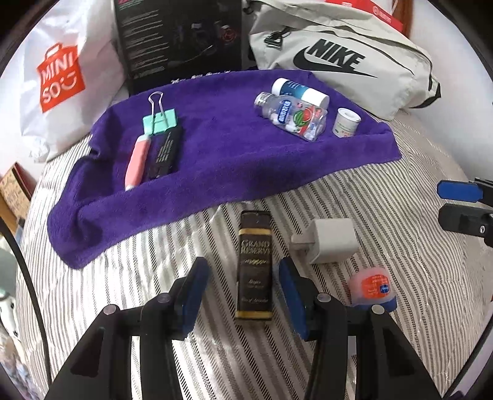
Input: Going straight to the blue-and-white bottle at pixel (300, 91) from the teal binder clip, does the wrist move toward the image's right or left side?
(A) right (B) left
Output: (A)
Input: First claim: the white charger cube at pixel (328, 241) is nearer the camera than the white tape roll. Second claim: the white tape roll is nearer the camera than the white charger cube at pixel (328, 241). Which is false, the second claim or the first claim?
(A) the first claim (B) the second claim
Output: (B)
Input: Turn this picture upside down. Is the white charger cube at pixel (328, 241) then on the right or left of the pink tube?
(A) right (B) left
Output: (B)
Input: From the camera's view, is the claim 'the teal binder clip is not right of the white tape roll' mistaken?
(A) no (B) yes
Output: (A)
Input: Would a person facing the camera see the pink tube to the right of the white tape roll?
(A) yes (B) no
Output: (A)
